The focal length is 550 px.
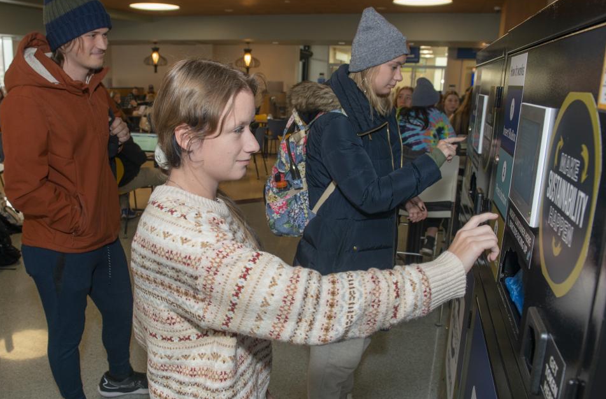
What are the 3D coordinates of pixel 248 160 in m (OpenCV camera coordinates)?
(-0.12, -0.08, 1.19)

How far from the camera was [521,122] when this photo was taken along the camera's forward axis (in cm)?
108

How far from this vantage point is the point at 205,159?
1094mm

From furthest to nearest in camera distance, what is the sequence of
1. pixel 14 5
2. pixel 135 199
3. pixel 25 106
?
pixel 14 5 → pixel 135 199 → pixel 25 106

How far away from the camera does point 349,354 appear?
6.52 ft

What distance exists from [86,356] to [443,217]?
7.69 ft

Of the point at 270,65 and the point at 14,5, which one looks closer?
the point at 14,5

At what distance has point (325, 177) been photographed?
197 cm

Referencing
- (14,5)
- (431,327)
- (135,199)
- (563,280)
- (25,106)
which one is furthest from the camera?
(14,5)

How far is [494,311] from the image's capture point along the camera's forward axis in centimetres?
117

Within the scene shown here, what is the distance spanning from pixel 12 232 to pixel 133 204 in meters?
1.87

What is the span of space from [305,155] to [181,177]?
997mm

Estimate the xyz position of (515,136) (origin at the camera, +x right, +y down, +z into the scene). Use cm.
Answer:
(42, -13, 113)

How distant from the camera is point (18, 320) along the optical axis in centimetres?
329

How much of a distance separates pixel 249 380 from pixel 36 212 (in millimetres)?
1046

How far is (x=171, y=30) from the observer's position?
42.4 feet

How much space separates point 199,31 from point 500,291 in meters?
12.6

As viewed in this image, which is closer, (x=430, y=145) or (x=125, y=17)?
(x=430, y=145)

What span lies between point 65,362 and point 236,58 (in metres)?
16.7

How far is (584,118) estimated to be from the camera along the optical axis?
695 millimetres

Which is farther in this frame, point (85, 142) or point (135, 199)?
point (135, 199)

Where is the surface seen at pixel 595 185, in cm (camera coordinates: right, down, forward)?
(32, -2, 63)

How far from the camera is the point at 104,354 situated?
294 centimetres
